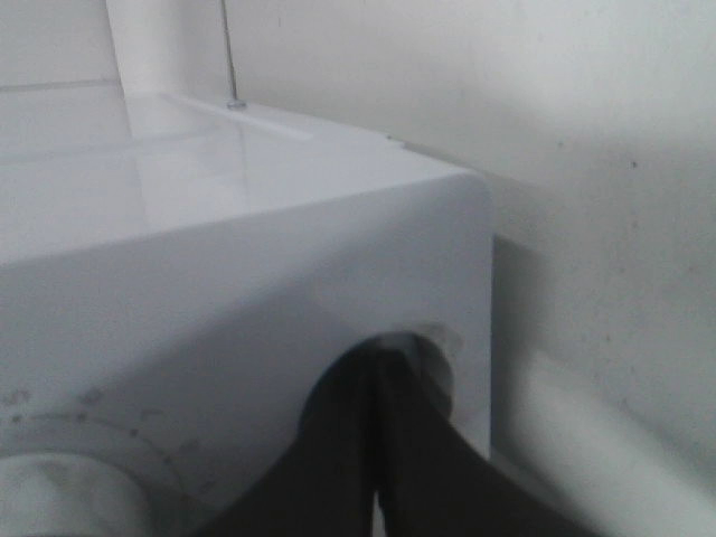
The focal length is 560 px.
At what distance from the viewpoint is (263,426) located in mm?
94

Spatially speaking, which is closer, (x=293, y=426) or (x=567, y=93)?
(x=293, y=426)

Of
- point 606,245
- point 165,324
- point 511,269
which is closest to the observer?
point 165,324

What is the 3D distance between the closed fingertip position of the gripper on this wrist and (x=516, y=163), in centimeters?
6.1

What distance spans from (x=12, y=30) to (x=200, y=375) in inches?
29.11

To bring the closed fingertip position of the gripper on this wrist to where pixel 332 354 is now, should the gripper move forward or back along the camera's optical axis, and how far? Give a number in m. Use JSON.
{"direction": "back", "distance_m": 0.023}

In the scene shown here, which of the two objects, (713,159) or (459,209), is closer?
(713,159)

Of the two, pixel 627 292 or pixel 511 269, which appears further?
pixel 511 269

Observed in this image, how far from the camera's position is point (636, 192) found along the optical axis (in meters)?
0.097

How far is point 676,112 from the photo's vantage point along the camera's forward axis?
0.088 meters

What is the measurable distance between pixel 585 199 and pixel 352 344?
0.171 ft

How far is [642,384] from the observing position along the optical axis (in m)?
0.101

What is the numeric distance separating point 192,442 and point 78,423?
0.017 metres

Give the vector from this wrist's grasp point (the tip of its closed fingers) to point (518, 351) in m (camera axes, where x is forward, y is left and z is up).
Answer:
(0.013, -0.038, 0.007)

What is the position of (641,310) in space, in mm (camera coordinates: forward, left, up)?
(99, -50, -11)

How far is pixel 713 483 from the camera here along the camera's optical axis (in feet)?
0.308

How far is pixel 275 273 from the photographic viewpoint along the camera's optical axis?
3.54 inches

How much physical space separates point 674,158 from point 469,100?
0.056m

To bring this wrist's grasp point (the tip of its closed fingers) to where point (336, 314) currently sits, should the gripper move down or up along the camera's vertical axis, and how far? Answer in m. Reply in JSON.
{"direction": "up", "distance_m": 0.020}

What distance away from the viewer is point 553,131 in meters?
0.112

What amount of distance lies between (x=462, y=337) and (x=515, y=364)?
0.030 metres

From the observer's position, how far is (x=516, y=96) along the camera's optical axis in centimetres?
12.0

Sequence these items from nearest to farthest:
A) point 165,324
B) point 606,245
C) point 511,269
point 165,324, point 606,245, point 511,269

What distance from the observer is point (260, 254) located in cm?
8.8

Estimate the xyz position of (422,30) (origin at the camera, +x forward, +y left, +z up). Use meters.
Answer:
(0.150, -0.017, 0.058)

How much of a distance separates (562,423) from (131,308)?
9.2 cm

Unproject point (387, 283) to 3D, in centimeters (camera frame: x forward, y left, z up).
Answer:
(10.0, -0.5, -0.6)
